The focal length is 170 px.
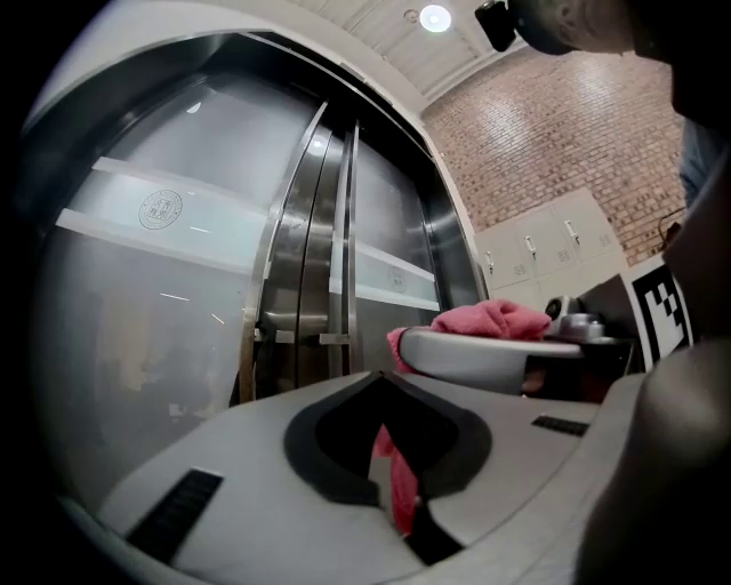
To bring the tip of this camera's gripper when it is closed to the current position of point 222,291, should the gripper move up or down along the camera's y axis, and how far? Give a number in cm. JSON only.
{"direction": "up", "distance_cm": 4.8}

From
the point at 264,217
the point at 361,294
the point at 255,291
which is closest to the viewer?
the point at 255,291

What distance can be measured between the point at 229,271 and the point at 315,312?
0.832 feet

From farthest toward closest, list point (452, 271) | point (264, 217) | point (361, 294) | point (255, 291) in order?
point (452, 271)
point (361, 294)
point (264, 217)
point (255, 291)

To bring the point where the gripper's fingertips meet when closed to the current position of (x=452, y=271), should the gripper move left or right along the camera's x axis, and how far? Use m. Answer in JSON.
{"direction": "right", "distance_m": 0.493}

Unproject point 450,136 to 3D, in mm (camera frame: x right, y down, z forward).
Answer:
(1102, -2185, 1841)

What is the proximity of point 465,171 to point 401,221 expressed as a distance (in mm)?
1479

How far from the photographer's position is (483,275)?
3.370 ft

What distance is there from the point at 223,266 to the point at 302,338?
27.3 cm

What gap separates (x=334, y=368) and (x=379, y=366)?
0.20m

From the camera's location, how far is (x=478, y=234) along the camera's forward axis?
1.10 meters

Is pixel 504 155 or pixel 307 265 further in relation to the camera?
pixel 504 155

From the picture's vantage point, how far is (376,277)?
710 mm

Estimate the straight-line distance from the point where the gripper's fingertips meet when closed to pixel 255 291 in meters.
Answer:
0.33

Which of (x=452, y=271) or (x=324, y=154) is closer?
(x=324, y=154)

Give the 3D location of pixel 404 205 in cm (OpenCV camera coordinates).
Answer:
(21.2, -56.6, 107.3)

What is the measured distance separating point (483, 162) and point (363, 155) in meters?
1.53

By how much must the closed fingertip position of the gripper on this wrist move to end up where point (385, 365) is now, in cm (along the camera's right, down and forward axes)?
(3.8, 22.7, 49.6)

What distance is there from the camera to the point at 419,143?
4.173 ft

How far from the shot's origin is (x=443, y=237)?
1107 mm

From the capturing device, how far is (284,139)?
0.55m

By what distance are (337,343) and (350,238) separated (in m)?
0.33

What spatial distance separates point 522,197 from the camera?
1.17m

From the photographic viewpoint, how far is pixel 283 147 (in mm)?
540

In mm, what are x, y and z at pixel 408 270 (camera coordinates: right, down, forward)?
(182, -100, 873)

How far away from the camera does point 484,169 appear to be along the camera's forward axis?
146.5 cm

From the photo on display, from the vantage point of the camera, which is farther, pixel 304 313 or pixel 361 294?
pixel 361 294
